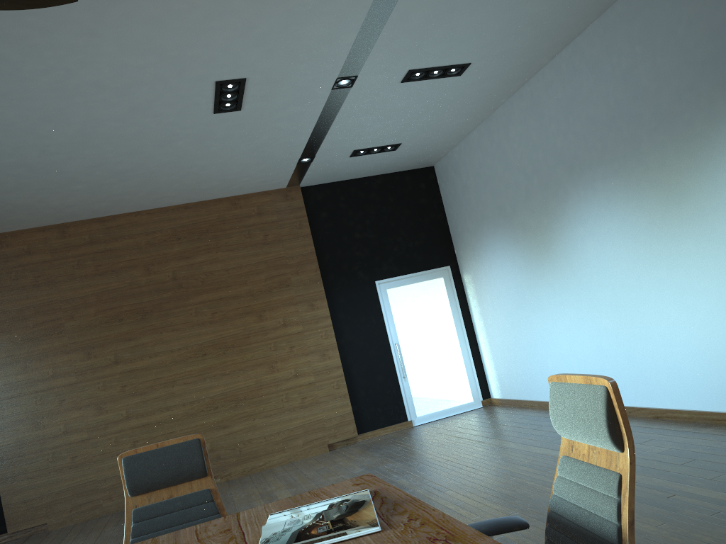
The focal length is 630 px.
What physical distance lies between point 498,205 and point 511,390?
2588 millimetres

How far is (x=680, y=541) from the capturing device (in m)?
3.20

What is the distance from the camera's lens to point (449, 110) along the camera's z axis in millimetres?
7242

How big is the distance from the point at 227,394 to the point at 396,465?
276cm

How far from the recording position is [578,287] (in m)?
6.77

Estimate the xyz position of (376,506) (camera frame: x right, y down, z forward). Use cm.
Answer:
(5, 71, 218)

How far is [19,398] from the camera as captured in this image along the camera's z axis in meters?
7.67

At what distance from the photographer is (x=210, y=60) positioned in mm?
4796

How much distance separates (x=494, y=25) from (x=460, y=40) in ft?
1.01

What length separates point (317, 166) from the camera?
8175 mm

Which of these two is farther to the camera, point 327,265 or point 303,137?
point 327,265

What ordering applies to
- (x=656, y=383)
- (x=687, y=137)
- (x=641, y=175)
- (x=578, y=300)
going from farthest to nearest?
1. (x=578, y=300)
2. (x=656, y=383)
3. (x=641, y=175)
4. (x=687, y=137)

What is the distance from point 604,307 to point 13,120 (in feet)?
18.5

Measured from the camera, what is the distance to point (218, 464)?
8.17m

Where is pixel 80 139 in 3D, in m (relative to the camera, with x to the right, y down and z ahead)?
(-2.55, -1.46, 5.67)

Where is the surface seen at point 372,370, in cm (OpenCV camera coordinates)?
(14, 100, 895)

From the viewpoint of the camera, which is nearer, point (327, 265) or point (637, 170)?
point (637, 170)

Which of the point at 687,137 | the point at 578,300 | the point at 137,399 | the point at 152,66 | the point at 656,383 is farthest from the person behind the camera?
the point at 137,399

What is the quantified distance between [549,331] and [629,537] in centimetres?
610

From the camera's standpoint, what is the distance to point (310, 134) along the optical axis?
6931 millimetres

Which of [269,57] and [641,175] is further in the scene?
[641,175]

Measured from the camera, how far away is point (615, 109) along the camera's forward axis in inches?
225

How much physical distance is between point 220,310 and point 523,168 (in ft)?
14.0
